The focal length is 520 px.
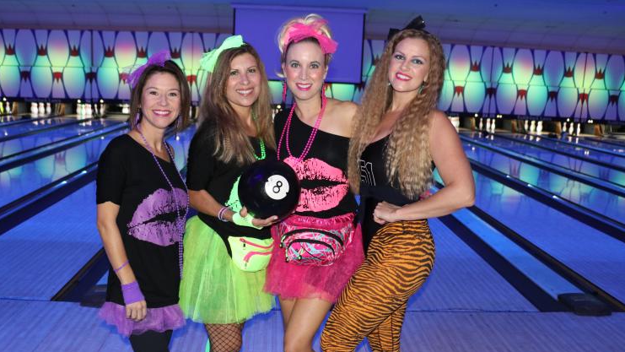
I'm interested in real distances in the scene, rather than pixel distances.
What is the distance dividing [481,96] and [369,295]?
1224cm

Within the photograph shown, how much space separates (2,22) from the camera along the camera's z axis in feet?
38.7

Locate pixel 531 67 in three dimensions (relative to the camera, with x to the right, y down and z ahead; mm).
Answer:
(5309, -2618, 12720)

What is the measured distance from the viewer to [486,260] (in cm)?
331

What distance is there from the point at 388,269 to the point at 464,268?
6.13 ft

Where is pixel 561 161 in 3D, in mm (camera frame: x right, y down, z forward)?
(3626, -211, 7689)

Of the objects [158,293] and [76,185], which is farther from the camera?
[76,185]

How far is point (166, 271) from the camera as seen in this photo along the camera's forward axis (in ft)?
4.70

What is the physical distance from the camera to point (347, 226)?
1.54m

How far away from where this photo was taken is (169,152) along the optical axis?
5.04 feet

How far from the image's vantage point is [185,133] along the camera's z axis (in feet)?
29.8

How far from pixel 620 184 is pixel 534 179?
0.95 m

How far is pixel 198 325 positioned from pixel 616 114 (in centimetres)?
1345

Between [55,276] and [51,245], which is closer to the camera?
[55,276]

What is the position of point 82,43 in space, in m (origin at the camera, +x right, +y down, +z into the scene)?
(-5.37, -3.09, 12.00)

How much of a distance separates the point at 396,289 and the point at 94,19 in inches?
471

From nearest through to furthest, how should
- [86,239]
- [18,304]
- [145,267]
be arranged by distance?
[145,267] → [18,304] → [86,239]

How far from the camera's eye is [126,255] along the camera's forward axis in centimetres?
137

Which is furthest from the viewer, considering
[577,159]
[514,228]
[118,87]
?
[118,87]

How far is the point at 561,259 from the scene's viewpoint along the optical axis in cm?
336

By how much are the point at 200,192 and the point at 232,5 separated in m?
9.35

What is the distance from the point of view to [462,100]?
1277cm

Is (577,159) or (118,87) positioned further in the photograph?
(118,87)
